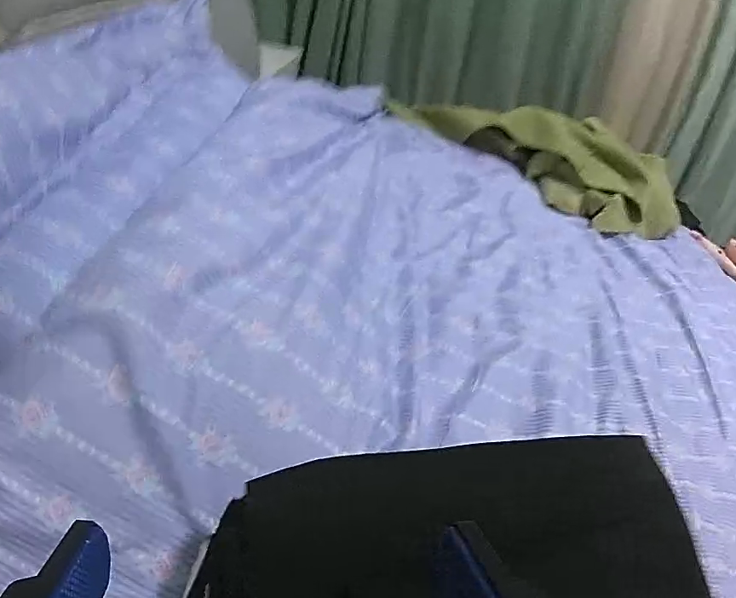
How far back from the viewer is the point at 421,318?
61.6 centimetres

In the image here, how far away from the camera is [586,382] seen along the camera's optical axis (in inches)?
24.35

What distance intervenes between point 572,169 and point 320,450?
3.165 ft

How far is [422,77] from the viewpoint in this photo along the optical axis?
77.29 inches

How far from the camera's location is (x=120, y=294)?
365 mm

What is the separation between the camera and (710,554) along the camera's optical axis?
47.4 cm

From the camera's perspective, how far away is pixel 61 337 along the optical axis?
1.093 feet

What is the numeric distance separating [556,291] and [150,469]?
2.101 ft

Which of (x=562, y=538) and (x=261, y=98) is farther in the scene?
(x=261, y=98)

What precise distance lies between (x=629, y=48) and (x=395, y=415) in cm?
193.8

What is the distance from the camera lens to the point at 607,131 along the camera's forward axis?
1192 mm

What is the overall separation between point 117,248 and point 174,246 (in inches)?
1.92

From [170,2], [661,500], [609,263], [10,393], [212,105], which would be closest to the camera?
[661,500]

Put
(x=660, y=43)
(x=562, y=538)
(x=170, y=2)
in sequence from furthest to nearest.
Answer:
(x=660, y=43), (x=170, y=2), (x=562, y=538)

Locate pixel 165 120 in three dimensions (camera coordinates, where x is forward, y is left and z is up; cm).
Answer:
(61.5, 24.7, 23.9)

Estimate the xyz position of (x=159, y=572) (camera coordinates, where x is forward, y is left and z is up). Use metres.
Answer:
(0.311, 0.143, -0.191)

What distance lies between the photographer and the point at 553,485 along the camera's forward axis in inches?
8.28

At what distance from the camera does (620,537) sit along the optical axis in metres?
0.200

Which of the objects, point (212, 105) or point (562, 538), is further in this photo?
point (212, 105)

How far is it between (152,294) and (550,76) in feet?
6.457

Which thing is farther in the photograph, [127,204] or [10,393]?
[127,204]

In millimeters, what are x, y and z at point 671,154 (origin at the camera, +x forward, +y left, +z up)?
(1910, -1302, 657)

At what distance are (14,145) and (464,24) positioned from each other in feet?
5.955
